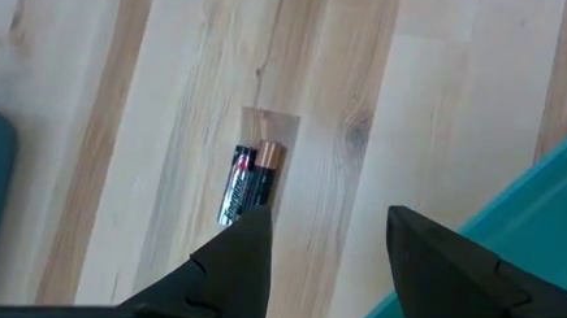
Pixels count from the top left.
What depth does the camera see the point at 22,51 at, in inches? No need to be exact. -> That's 13 inches.
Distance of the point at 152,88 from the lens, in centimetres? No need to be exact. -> Maybe 30 centimetres.
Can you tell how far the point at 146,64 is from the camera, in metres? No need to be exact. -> Estimated at 0.30 metres.
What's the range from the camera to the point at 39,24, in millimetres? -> 336 millimetres or so.
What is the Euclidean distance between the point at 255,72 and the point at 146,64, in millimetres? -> 84 millimetres or so.
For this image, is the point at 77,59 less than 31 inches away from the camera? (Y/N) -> Y
